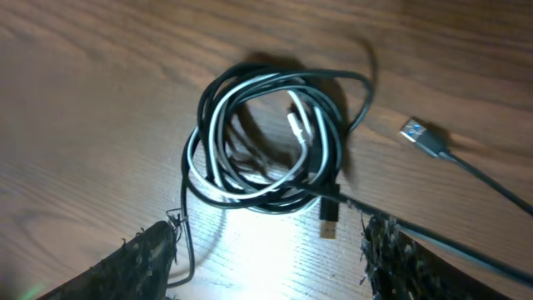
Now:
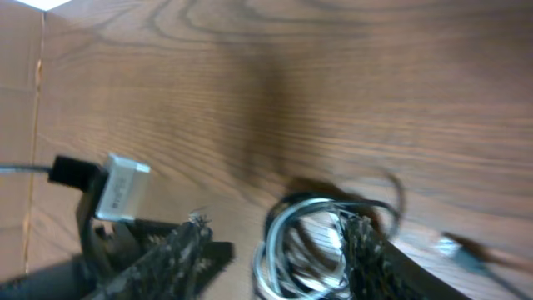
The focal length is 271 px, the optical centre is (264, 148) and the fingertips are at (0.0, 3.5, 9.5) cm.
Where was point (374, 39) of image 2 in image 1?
out of view
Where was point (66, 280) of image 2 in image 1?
out of view
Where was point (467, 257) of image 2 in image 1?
[432, 142]
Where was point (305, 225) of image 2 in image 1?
[251, 111]
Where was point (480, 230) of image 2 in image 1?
[447, 115]
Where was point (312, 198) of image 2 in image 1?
[268, 75]
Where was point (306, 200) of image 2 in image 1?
[259, 77]
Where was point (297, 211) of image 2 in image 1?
[247, 87]
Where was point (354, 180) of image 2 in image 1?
[322, 54]
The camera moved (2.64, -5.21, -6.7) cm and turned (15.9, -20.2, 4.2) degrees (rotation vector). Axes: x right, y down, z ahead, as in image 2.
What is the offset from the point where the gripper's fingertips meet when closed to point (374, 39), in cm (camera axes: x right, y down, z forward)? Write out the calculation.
Same point in image 1: out of view, so can't triangulate
Estimated depth ≈ 25.1 cm
Right of the camera ≈ 10.3 cm
Down from the camera ≈ -10.2 cm
From the fingertips = (right, down, depth) - fingertips = (10.3, -10.2, 25.1) - (0.0, 3.5, 9.5) = (10.3, -13.7, 15.6) cm
Between the fingers? no
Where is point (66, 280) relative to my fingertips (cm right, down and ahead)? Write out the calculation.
Same point in image 1: out of view, so can't triangulate
Estimated depth ≈ 17.1 cm
Right of the camera = (x - centre x) * depth / focal length = (66 - 264) * 17.1 / 271 = -12.5 cm
Down from the camera = (y - centre y) * depth / focal length = (280 - 148) * 17.1 / 271 = 8.3 cm
From the fingertips = (right, down, depth) - fingertips = (-12.5, 8.3, 17.1) - (0.0, 3.5, 9.5) = (-12.5, 4.8, 7.6) cm
Between the fingers? no
